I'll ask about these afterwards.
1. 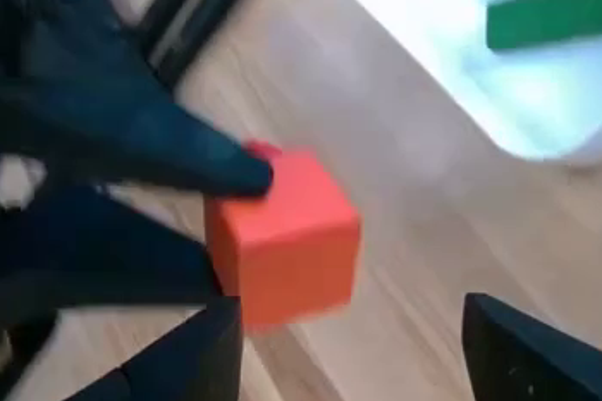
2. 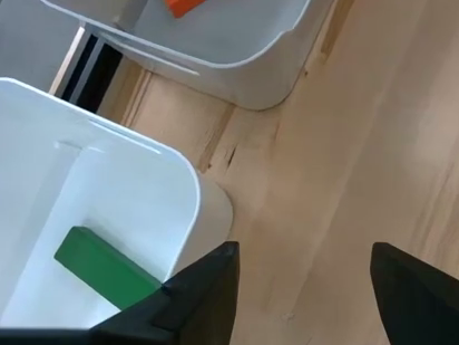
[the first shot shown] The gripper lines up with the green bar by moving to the right.
